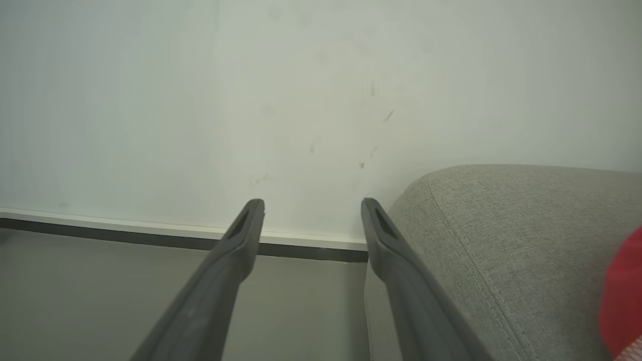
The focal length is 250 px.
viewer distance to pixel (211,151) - 432 mm
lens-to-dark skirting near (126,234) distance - 566 mm
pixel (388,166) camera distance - 421 mm
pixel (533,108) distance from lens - 354 mm
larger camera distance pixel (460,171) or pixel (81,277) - pixel (81,277)
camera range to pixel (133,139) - 429 mm
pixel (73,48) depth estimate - 354 mm
